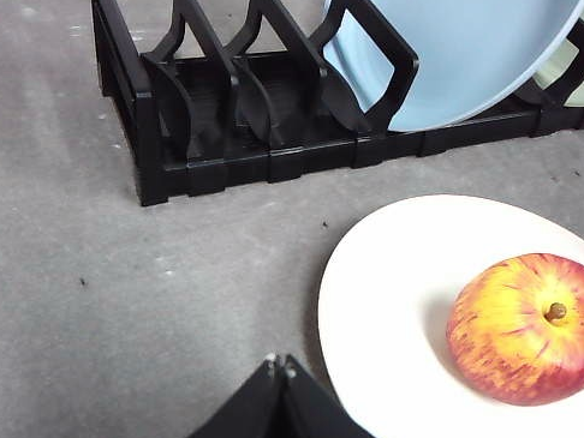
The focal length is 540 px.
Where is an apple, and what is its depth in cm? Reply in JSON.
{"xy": [536, 328], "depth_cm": 24.2}
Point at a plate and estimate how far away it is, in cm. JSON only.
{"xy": [404, 323], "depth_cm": 30.2}
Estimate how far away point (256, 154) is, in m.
0.341
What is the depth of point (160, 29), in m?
0.445
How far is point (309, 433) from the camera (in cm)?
9.2
